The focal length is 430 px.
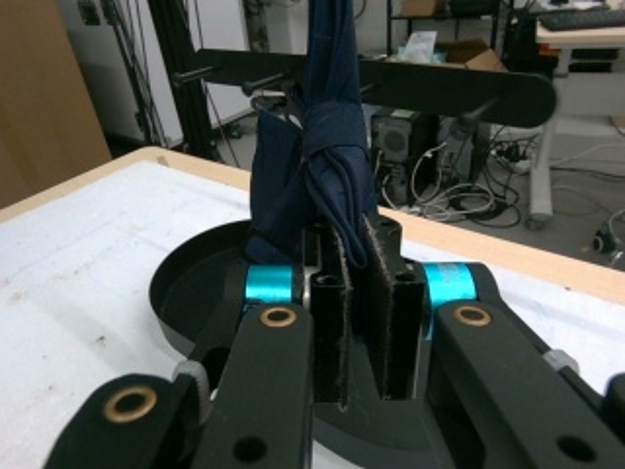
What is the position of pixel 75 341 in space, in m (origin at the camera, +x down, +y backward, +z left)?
(0.088, -0.344, 0.195)

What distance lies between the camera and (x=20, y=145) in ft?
5.480

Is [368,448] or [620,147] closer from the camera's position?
[368,448]

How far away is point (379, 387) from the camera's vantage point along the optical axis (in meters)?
0.088

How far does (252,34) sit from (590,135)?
2.261m

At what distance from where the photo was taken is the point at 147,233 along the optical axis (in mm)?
476

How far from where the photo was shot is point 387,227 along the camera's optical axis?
10.4 cm

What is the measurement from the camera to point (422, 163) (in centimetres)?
172.8

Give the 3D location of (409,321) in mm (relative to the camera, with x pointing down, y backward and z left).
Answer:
(17, -82, -18)

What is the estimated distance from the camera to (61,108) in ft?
5.730

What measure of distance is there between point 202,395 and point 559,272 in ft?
1.305

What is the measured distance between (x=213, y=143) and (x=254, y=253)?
136.1cm

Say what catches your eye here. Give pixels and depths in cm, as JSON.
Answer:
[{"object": "dark blue cloth", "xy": [321, 147], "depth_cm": 11.3}]

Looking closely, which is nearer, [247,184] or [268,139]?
[268,139]

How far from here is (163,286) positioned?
372mm

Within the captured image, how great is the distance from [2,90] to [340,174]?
6.406 feet

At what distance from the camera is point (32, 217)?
0.533 metres

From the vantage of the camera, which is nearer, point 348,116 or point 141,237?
point 348,116
